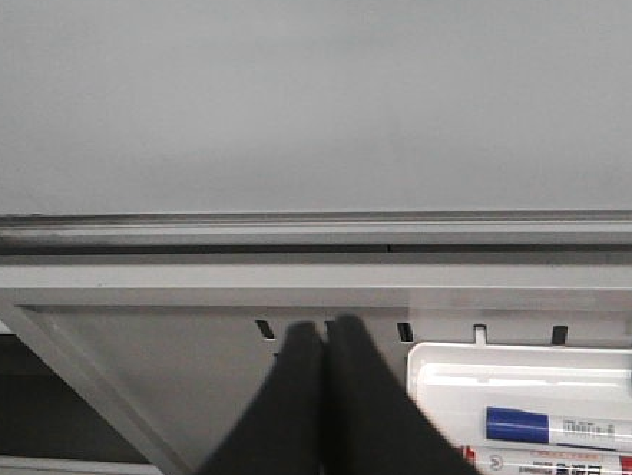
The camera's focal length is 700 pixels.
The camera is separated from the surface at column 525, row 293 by 0.32 m.
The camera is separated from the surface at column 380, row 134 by 0.25 m.
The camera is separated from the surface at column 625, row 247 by 0.30 m.
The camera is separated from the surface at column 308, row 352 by 0.10 m.
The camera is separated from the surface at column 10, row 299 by 0.39 m.
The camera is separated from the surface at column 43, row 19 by 0.23 m.
